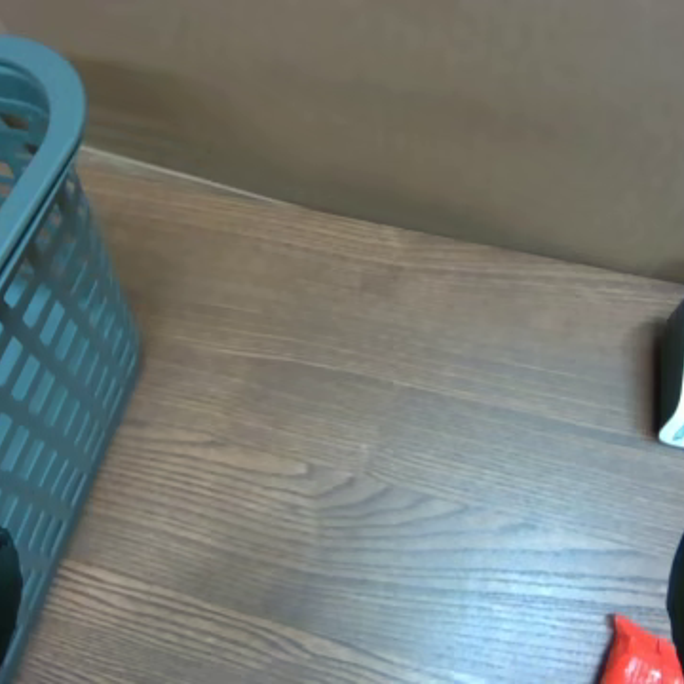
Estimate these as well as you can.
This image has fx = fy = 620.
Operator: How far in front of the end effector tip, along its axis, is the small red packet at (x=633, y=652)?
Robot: 22.5 cm
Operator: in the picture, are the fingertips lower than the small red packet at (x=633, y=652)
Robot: No
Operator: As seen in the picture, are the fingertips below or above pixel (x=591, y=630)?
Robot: Above
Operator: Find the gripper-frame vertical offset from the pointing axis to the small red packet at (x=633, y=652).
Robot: Down by 31.8 cm
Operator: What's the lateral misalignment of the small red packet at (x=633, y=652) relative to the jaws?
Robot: Right by 21.3 cm
